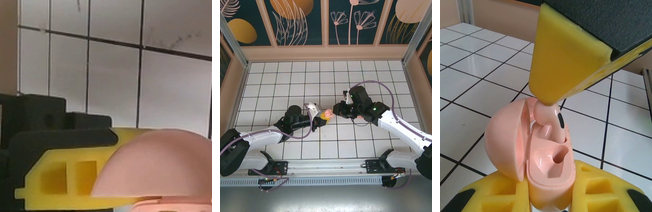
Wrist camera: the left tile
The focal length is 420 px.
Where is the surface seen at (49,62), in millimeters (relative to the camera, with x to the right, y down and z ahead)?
(-72, -58, 583)

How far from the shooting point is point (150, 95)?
0.404m

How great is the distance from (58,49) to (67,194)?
0.430m

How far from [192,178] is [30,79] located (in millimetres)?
559

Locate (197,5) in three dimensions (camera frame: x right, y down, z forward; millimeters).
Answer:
(75, -82, 338)

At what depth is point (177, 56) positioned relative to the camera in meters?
0.366

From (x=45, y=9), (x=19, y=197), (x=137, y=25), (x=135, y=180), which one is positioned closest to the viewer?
(x=135, y=180)

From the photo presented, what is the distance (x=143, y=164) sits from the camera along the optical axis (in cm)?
10.9

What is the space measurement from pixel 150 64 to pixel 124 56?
0.043 metres

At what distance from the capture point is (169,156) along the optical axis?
105 mm

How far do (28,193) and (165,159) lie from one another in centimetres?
5.9

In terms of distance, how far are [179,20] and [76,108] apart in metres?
0.211

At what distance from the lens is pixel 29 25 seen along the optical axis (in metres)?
0.626

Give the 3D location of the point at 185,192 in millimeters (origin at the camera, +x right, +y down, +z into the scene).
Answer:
(19, 20, 100)

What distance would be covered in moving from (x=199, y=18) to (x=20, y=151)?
23.0 centimetres

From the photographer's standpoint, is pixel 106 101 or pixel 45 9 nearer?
pixel 106 101

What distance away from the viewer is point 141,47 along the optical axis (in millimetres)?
409

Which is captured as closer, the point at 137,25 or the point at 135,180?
the point at 135,180

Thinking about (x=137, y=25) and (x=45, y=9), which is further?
(x=45, y=9)

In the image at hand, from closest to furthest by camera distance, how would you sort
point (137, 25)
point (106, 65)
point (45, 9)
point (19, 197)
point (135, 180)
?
point (135, 180)
point (19, 197)
point (137, 25)
point (106, 65)
point (45, 9)

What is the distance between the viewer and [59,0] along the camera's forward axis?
1.784 ft

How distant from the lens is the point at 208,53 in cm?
33.3

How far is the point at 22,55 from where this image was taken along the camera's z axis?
661 mm
